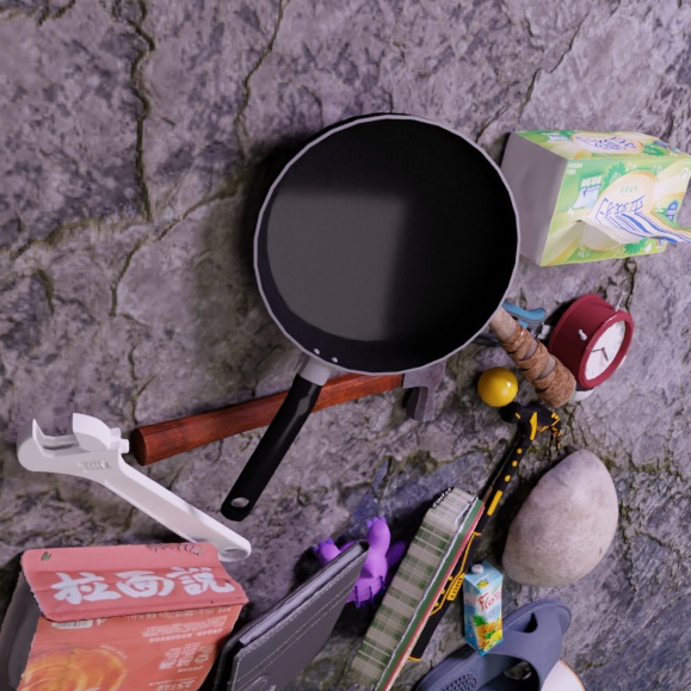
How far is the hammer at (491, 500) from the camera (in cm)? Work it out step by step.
Opposite edges: (516, 402), (420, 659)
Real size across the view ≈ 30.4 cm
Size in pixels = √((516 - 420)² + (659 - 402)²) = 274 px
Focal length ≈ 1100 px
Distance = focal length · real size / size in pixels = 1100 · 30.4 / 274 = 122.0 cm
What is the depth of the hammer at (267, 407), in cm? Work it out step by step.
Opposite edges: (128, 439), (436, 387)
Real size across the view ≈ 26.4 cm
Size in pixels = √((436 - 128)² + (439 - 387)²) = 312 px
Distance = focal length · real size / size in pixels = 1100 · 26.4 / 312 = 93.1 cm
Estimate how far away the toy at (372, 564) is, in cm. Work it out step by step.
Opposite edges: (320, 565), (383, 517)
Real size across the view ≈ 7.7 cm
Size in pixels = √((383 - 320)² + (565 - 517)²) = 79 px
Distance = focal length · real size / size in pixels = 1100 · 7.7 / 79 = 107.2 cm
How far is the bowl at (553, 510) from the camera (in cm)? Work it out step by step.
Opposite edges: (598, 458), (519, 583)
Real size across the view ≈ 17.4 cm
Size in pixels = √((598 - 519)² + (583 - 458)²) = 148 px
Distance = focal length · real size / size in pixels = 1100 · 17.4 / 148 = 129.3 cm
